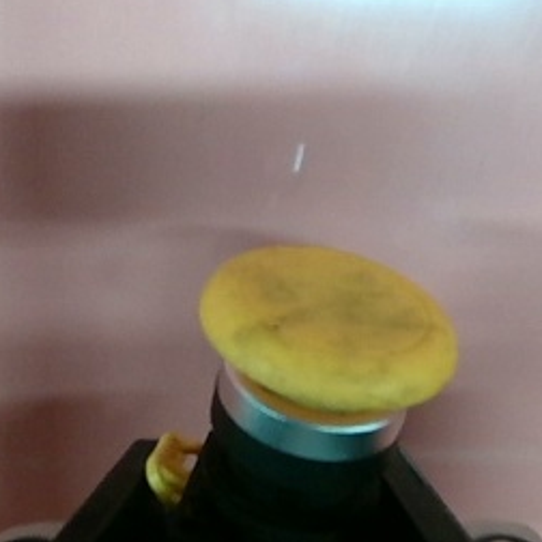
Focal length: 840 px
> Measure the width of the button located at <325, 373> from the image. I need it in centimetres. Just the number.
4.0
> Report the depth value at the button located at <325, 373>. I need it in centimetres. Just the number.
12.0
